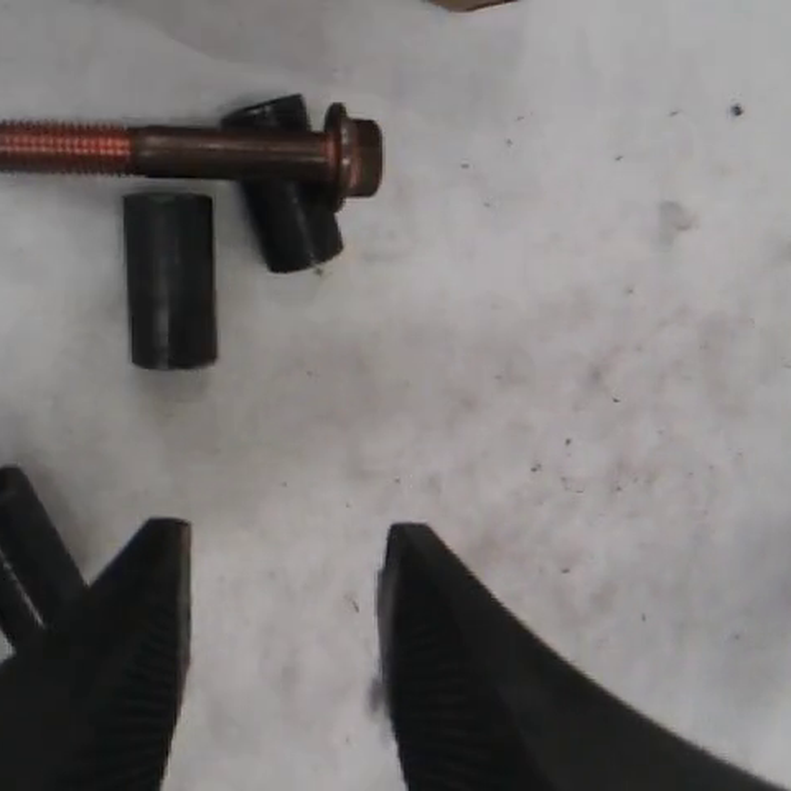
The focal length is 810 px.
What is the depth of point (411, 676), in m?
0.105
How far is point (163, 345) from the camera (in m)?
0.161
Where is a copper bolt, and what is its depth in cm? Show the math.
Location: (183, 149)
Opposite edges: (11, 171), (381, 153)
Apparent span = √((381 − 11)² + (171 − 153)²) = 370 px
Actual span ≈ 7.1 cm
Distance from the camera = focal length × actual span / apparent span = 810 × 7.1 / 370 = 15.5 cm
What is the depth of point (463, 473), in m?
0.223
